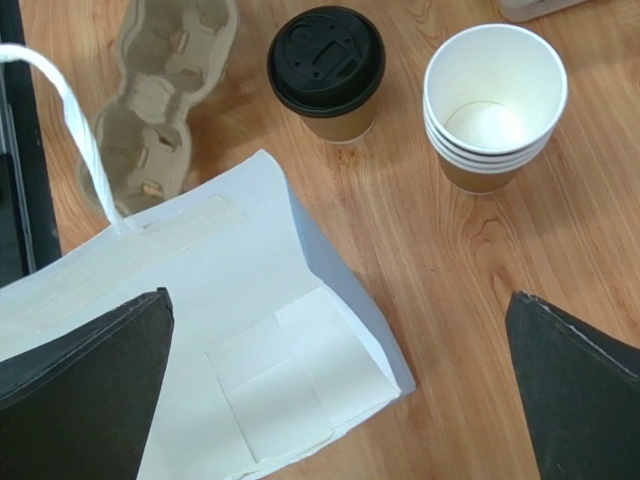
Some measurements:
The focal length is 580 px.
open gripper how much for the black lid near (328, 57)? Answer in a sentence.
I'd estimate 8.8 cm.
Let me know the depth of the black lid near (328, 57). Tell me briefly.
Depth: 42.3 cm.
